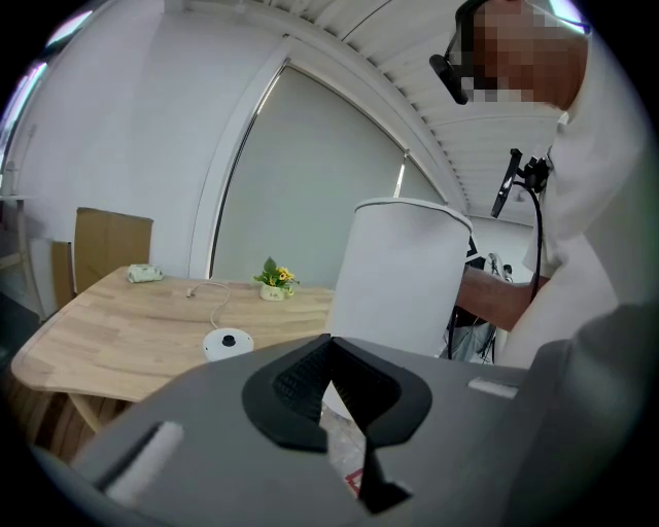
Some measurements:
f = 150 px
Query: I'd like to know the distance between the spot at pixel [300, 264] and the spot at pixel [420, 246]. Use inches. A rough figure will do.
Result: 51 inches
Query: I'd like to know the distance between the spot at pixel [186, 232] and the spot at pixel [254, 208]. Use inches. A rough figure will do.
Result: 19 inches
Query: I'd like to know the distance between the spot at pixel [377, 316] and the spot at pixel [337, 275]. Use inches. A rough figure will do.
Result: 59 inches
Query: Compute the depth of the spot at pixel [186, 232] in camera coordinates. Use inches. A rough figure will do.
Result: 27 inches
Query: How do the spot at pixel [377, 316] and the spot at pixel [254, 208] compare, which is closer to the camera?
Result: the spot at pixel [377, 316]
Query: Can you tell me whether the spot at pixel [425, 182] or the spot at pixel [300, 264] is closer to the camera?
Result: the spot at pixel [300, 264]
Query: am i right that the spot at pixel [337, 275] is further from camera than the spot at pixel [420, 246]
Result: yes
